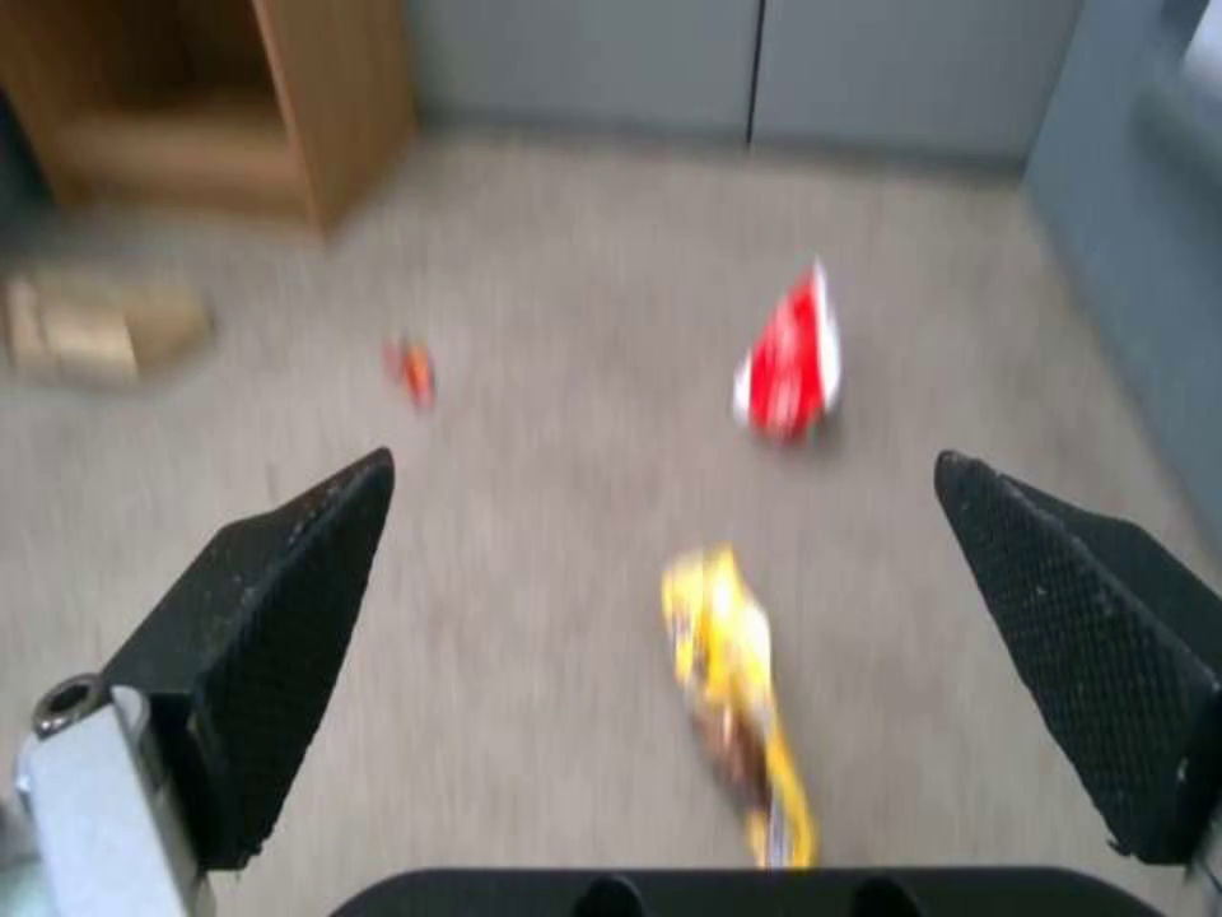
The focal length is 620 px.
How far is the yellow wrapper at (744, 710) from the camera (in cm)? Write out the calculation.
Actual size ≈ 5.5 cm
Edges: (696, 722), (777, 703)
Apparent size = √((777 − 696)² + (722 − 703)²) = 83 px
Distance = focal length × actual size / apparent size = 620 × 5.5 / 83 = 41.1 cm
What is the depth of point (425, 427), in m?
0.610
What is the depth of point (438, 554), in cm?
51.8
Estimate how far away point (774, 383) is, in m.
0.592
